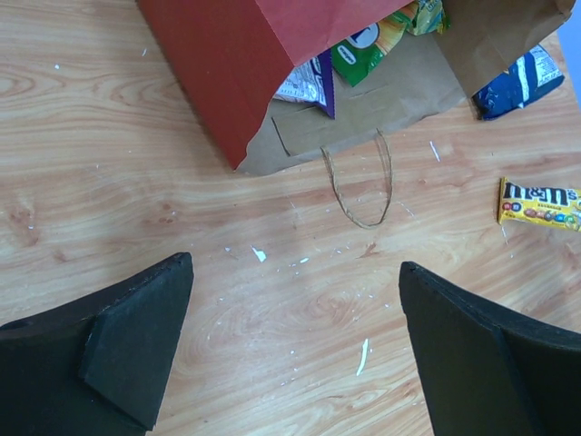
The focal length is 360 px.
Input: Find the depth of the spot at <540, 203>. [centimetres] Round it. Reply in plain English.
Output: The estimated depth of the spot at <540, 203> from the camera is 44cm.
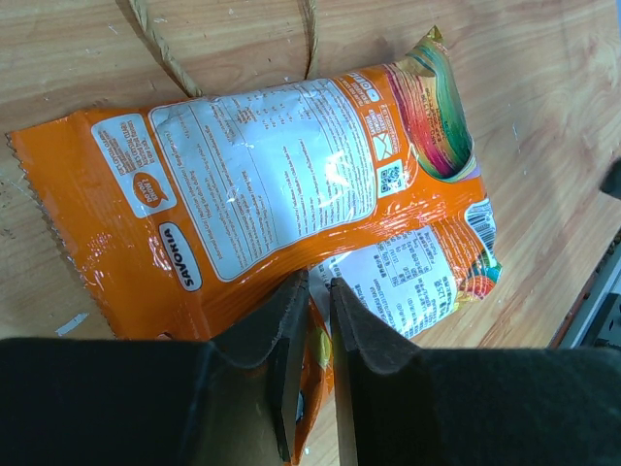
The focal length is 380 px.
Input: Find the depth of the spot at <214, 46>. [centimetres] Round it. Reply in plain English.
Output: The estimated depth of the spot at <214, 46> from the camera is 13cm.
